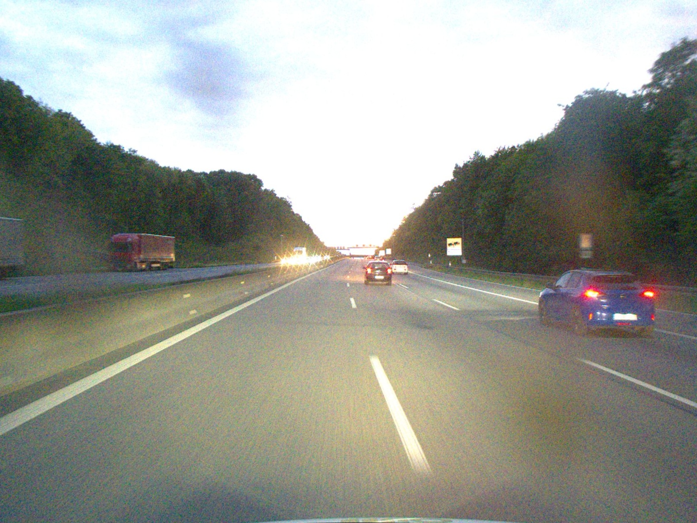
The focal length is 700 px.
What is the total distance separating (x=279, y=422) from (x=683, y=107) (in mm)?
48074

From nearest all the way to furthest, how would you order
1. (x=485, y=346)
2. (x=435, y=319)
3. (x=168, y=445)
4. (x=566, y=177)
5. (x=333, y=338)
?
(x=168, y=445) < (x=485, y=346) < (x=333, y=338) < (x=435, y=319) < (x=566, y=177)

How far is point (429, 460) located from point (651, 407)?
3480 mm

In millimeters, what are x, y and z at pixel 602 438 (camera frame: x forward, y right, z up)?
(6171, 2237, -1486)

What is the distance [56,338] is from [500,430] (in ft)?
20.2

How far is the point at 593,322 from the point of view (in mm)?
14927

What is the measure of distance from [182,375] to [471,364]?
4270mm

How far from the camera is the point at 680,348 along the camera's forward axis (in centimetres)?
1305

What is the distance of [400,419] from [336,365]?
3.59 meters

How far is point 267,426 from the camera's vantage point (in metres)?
6.49

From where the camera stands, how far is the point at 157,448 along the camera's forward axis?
5742mm

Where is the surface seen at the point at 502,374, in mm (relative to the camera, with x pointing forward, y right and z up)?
(9683, 2121, -1488)

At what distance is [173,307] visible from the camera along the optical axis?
16311mm

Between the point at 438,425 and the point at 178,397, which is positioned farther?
the point at 178,397

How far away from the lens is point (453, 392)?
8336 mm

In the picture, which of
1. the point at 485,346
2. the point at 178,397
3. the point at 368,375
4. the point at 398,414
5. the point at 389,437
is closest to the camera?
the point at 389,437

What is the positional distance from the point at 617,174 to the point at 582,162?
12.5 ft

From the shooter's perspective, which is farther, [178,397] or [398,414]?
[178,397]

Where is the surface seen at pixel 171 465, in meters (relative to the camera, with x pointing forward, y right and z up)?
(5.27, -1.32, -1.45)

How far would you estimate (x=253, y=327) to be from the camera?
629 inches

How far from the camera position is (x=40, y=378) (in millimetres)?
8570

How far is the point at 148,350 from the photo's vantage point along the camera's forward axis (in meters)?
11.6
